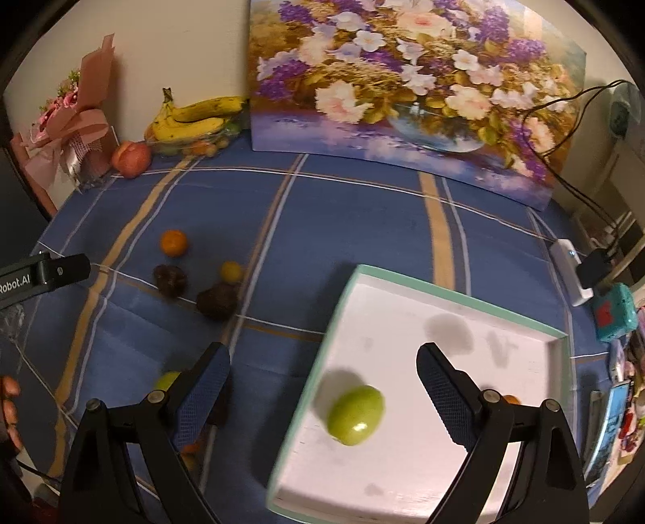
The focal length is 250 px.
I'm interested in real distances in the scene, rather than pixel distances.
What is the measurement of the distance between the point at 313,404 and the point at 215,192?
0.999ft

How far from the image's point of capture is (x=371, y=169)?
1.164 feet

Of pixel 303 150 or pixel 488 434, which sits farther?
pixel 303 150

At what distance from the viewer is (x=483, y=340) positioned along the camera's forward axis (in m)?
0.214

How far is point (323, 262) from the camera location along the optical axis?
261 mm

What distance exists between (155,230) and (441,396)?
1.196 feet

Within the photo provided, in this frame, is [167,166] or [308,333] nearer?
[308,333]

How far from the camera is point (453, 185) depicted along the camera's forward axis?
1.143ft

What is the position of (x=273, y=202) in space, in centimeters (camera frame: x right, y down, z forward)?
(-6.2, -9.7, 30.7)

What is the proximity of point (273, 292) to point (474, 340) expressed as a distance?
0.700ft

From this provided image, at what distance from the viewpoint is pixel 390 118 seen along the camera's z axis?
310 mm

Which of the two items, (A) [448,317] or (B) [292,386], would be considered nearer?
(B) [292,386]

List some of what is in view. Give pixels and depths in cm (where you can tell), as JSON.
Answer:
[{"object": "power strip", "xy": [572, 274]}, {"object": "green fruit", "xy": [355, 414], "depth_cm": 15.3}, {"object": "flower painting", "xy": [410, 93], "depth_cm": 27.3}, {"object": "small orange fruit", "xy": [511, 398]}]

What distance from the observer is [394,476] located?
15.0cm

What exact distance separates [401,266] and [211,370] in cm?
22.1

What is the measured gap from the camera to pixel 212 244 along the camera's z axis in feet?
0.894

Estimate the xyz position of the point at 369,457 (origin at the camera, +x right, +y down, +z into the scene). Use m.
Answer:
(0.040, 0.149, 0.161)

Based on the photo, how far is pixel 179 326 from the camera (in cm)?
21.8
